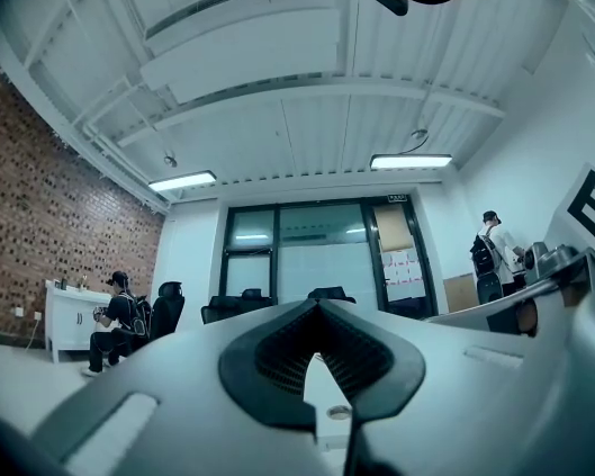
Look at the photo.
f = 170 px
> Tell me whether the point at (162, 259) is closer to the camera than the point at (418, 154). Return a boolean.
False
> If I'm looking through this camera, how far away is the point at (281, 138), in centimetres?
193 centimeters
> I need to know: is the point at (364, 241) nearer the camera than the point at (214, 87) is? Return a boolean.
False
> Along the viewing direction, how far away is the point at (240, 114), in centimetres?
156 centimeters
> Please report the distance between the lens and the point at (412, 243). In centimetres, please.
252 centimeters
